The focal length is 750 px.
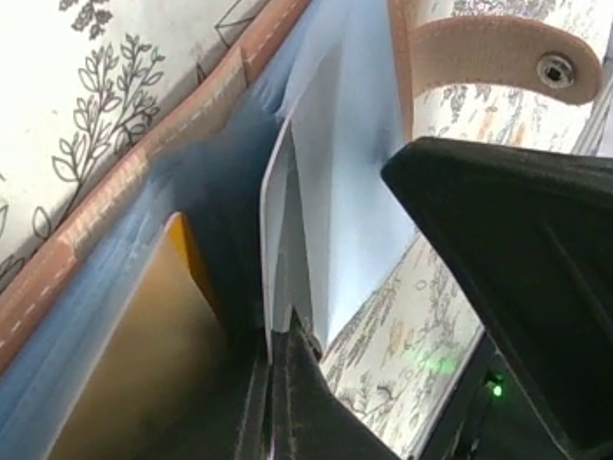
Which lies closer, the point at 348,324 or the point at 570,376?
the point at 570,376

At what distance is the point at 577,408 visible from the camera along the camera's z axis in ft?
0.564

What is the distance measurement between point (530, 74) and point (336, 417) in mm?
119

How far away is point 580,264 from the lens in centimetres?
16.2

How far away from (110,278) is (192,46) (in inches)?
1.49

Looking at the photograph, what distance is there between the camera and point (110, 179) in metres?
0.104

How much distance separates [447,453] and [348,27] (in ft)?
0.944

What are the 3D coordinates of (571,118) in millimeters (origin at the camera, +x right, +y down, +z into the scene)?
(164, -69, 471)

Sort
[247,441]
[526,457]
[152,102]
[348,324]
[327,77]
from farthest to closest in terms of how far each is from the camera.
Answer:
[526,457], [348,324], [327,77], [152,102], [247,441]

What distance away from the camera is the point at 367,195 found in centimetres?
18.8

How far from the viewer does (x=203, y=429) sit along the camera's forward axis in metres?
0.092

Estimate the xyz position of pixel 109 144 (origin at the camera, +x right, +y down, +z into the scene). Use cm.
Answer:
(-2.8, -1.2, 10.5)

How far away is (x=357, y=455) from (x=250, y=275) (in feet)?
0.197

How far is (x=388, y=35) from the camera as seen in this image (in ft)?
0.561

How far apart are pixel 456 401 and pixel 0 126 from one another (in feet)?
1.138

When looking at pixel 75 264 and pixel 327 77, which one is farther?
pixel 327 77

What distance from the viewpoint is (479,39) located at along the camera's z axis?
184mm

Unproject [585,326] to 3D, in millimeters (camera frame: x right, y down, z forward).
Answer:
(61, 21, 166)

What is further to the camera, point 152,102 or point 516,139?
point 516,139

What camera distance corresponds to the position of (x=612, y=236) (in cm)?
15.8

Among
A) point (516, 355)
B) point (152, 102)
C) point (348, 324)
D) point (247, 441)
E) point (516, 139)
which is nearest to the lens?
point (247, 441)

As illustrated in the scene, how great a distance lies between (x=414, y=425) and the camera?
1.146 feet

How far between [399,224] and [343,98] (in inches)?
2.60
